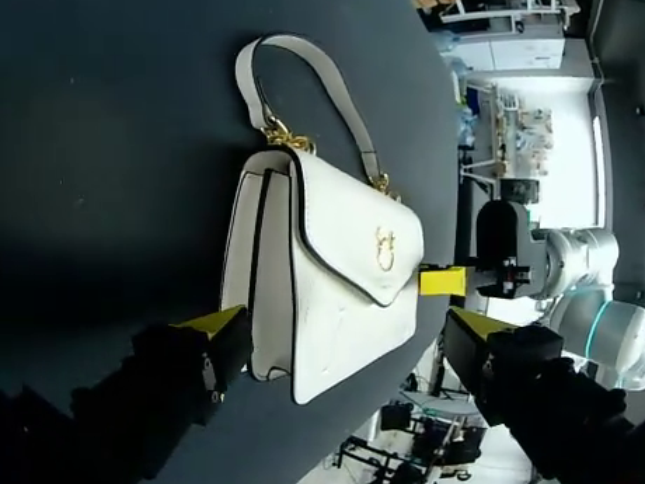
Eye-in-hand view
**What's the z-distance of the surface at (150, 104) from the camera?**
11.5 cm

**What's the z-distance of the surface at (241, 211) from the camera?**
15.7 cm

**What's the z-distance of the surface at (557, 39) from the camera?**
235.6 cm

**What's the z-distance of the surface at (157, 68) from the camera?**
11.3 cm

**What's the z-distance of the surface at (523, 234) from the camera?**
27.1 cm

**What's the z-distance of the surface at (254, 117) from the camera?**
16.7 cm

